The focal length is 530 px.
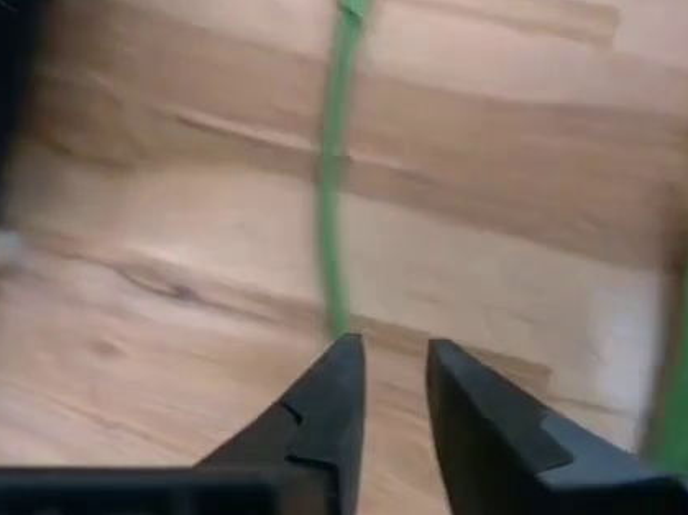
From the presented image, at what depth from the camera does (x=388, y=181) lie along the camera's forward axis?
0.15m

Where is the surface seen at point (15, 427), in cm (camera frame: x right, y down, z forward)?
(-10.0, 5.2, 16.1)

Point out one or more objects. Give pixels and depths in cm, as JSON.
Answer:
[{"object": "stem", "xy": [337, 154], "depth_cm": 15.2}]

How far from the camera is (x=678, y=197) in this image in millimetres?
141

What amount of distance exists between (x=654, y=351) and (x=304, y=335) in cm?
9.6

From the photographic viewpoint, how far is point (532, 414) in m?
0.07

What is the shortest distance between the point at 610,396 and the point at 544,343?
0.02 meters

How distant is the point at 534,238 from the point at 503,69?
0.157 feet

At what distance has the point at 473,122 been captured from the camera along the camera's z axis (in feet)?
0.49

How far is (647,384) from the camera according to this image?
141 mm

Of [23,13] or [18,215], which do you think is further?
[18,215]

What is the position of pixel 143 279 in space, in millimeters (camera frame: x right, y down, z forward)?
(-59, 7, 158)

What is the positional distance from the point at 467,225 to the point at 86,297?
0.11 meters

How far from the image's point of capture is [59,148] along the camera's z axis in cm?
16.2

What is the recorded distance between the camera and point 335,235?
152 mm

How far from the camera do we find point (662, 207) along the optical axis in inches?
5.57
